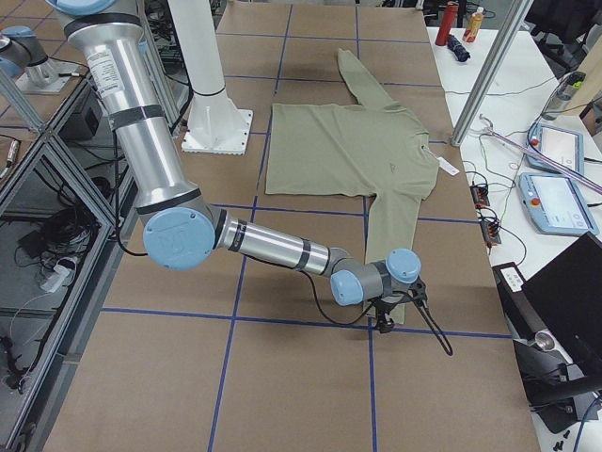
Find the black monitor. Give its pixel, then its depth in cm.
(558, 309), 90.3 cm
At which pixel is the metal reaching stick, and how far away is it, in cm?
(504, 141), 160.5 cm
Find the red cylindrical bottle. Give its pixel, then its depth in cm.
(448, 21), 196.4 cm
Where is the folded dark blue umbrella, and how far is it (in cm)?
(453, 43), 204.4 cm
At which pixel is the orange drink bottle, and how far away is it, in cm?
(474, 24), 204.1 cm
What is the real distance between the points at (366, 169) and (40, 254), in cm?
184.7
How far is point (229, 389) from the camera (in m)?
0.91
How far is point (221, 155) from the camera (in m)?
1.40
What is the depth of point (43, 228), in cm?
202.8
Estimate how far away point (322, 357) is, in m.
0.96
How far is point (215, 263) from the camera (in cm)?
112.1
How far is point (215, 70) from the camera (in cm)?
121.0
